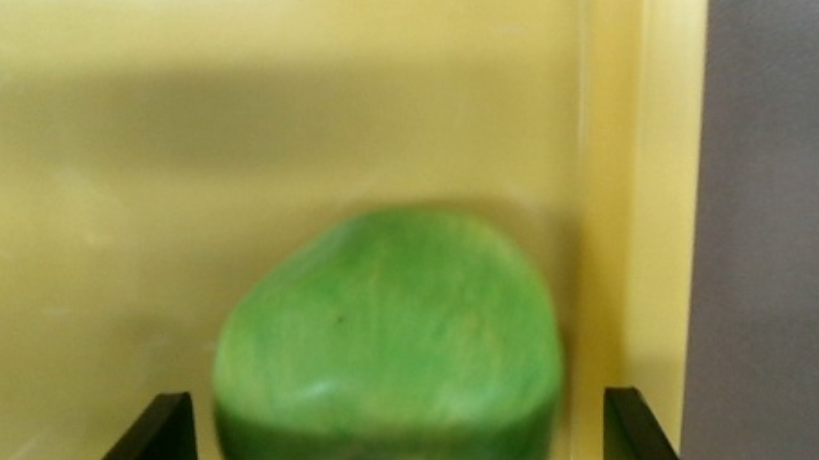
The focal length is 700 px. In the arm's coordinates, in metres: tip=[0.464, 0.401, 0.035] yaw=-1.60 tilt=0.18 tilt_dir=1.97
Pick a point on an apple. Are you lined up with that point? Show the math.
Apple: pixel (388, 408)
Where the gripper would land: (400, 403)
Error right in the image ≈ 0.005 m
Error up in the image ≈ 0.017 m
Image right, in the arm's axes = (cos(yaw), sin(yaw)) = (cos(-1.60), sin(-1.60)) = (-0.029, -1.000)
Image up, in the arm's axes = (-sin(yaw), cos(yaw)) = (1.000, -0.029)
Move = error right × image right + error up × image up = 0.005 × (-0.029, -1.000) + 0.017 × (1.000, -0.029) = (0.017, -0.005) m
Goal = tip + move = (0.464, 0.401) + (0.017, -0.005) = (0.481, 0.396) m
Length of the move = √(0.017² + (-0.005)²) = 0.018 m
Lined up (within 0.02 m)? 0.018 < 0.02, so yes
